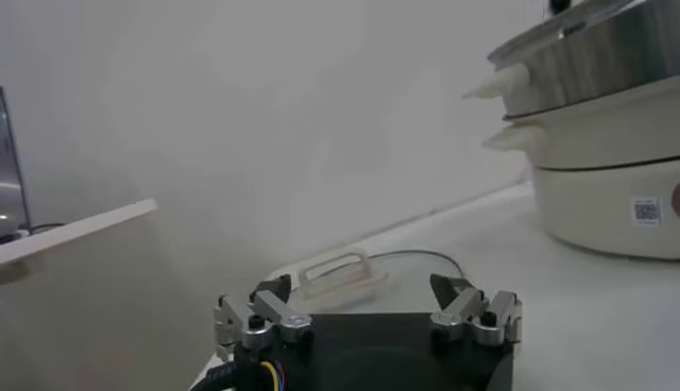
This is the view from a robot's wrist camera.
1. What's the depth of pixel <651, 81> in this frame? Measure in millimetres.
approximately 241 millimetres
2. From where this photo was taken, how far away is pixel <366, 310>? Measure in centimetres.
approximately 40.7 centimetres
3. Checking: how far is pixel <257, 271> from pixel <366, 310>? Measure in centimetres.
approximately 40.4 centimetres
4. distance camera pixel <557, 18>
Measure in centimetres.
approximately 28.0 centimetres
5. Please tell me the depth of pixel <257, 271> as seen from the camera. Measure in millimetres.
approximately 753 millimetres
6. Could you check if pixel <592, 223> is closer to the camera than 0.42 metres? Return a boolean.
true
